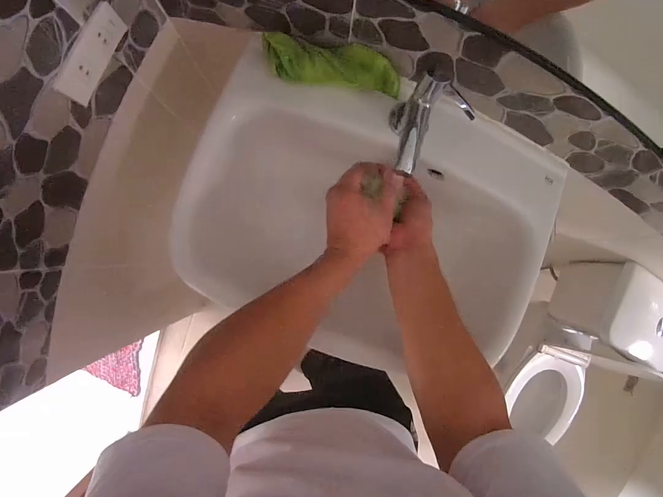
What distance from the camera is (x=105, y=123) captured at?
43.7 cm

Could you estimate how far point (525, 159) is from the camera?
0.48m

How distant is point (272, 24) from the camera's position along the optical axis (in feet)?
1.33

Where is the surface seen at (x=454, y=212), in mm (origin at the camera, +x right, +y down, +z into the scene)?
(171, -52, 503)

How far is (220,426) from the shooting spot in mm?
315

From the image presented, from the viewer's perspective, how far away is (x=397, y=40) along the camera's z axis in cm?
38.0

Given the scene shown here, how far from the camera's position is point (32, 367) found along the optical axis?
400 mm

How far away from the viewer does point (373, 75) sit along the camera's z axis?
0.43 meters

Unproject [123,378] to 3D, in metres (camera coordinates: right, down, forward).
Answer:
(-0.807, 0.490, 1.231)

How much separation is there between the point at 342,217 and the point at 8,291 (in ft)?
1.39

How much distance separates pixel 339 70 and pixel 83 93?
0.32 meters

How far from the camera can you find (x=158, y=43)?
0.47 metres

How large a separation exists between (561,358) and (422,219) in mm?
893

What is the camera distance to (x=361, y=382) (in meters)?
0.86

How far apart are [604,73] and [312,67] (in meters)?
1.85

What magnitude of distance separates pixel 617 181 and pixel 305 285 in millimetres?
476

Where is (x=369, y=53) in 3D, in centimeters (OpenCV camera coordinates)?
(4.5, -23.6, 41.0)

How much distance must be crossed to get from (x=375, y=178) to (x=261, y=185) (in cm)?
14.8
